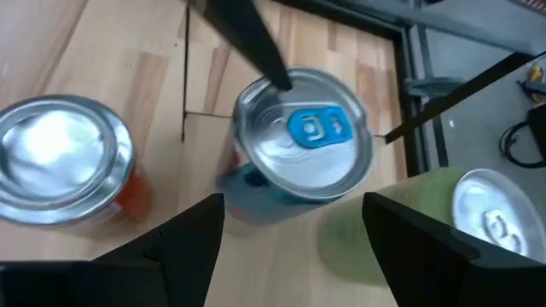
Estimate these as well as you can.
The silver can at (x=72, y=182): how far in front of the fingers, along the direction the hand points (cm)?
1.4 centimetres
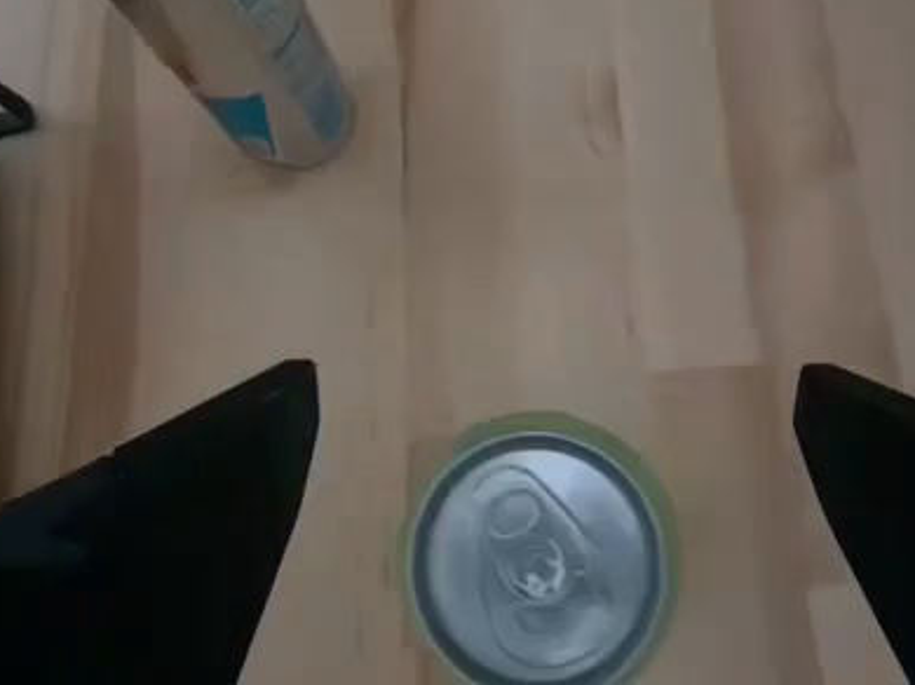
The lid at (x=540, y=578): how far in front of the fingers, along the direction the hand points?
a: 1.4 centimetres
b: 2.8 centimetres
b
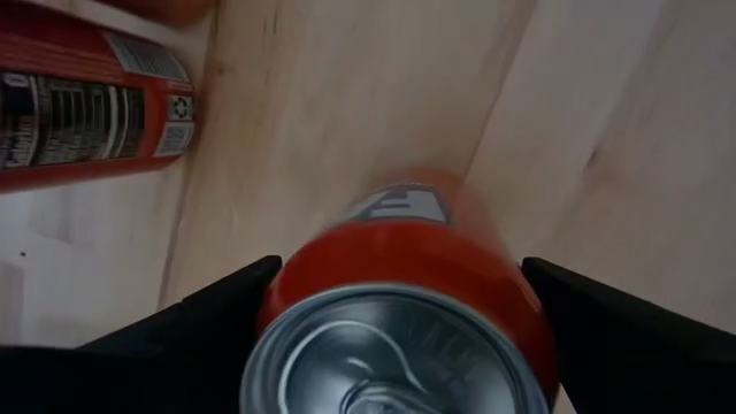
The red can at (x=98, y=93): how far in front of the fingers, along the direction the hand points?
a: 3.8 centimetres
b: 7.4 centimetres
a
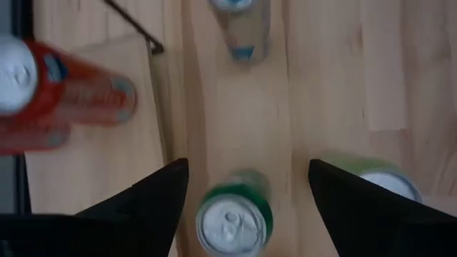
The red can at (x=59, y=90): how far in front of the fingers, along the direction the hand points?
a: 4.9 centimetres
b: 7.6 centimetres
b
